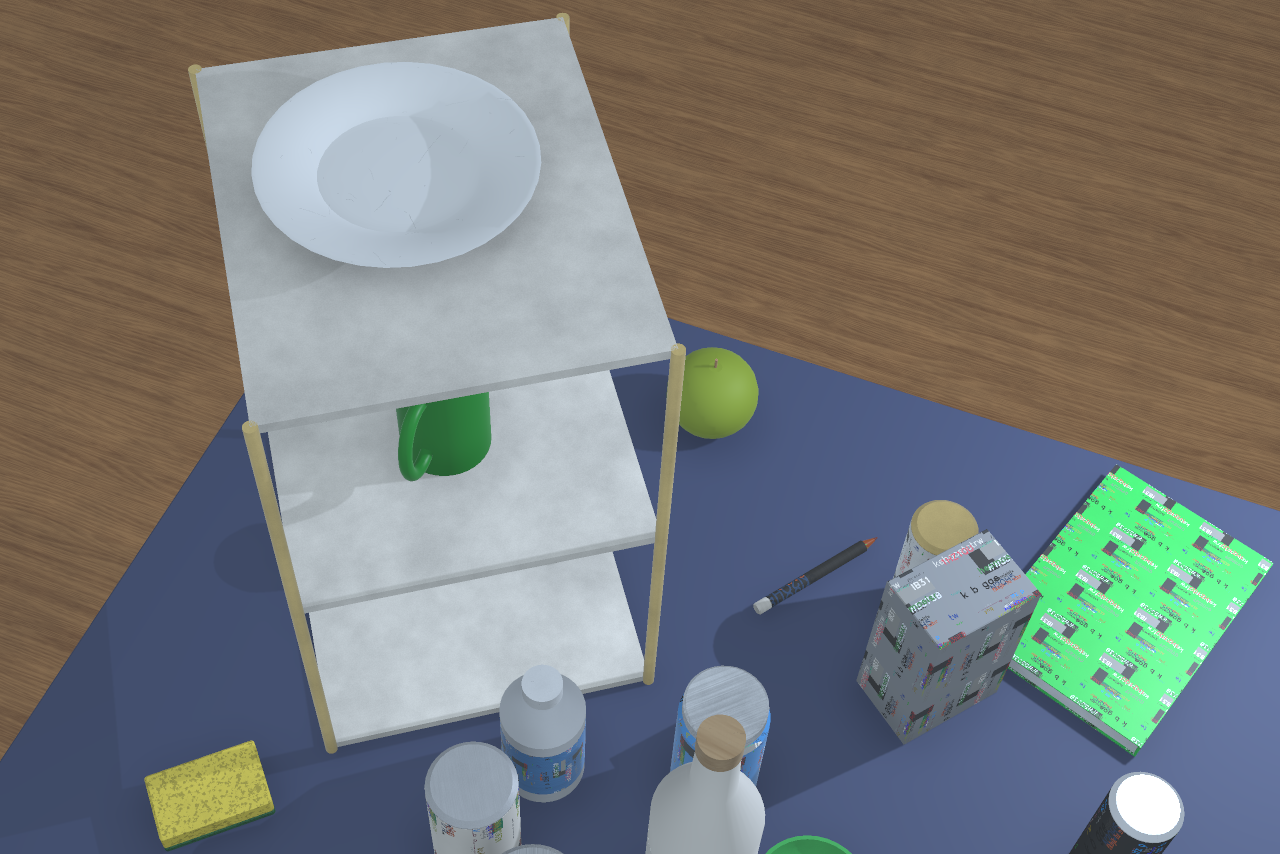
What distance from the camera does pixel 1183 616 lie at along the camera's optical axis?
140.1cm

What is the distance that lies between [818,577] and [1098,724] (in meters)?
0.256

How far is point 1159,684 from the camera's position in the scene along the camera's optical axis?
136.2cm

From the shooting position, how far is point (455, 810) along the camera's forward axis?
3.819ft

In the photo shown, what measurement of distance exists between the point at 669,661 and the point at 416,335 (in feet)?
1.530

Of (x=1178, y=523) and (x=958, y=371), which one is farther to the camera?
(x=958, y=371)

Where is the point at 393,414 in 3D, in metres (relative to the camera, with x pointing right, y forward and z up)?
(-0.183, 1.242, 0.009)

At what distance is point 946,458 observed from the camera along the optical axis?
1508 mm

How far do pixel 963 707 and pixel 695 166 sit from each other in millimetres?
1547

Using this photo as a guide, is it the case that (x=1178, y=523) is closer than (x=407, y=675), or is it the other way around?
(x=407, y=675)

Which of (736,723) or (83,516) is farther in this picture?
(83,516)

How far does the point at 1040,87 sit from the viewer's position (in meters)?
2.888

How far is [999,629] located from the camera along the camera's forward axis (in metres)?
1.251

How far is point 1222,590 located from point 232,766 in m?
0.826

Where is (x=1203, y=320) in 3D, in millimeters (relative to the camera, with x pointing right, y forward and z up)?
(873, 2590, 165)

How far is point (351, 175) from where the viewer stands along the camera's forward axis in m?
1.087

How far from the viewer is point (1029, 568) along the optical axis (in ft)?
4.734
